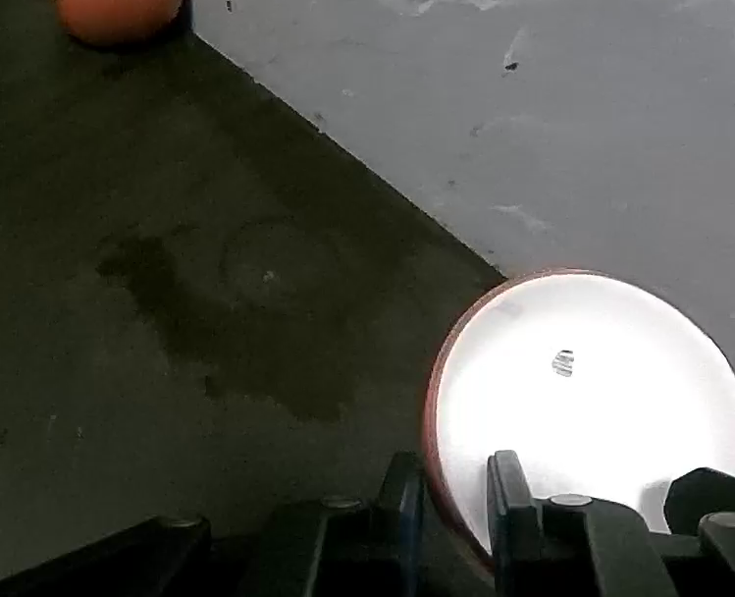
the spot at pixel <420, 291> z-depth (cm): 31
distance the spot at pixel <691, 135> to the spot at pixel <329, 458> (cm): 17
less depth (the spot at pixel <284, 101> vs the bowl at pixel <596, 385>): bowl at pixel <596, 385>
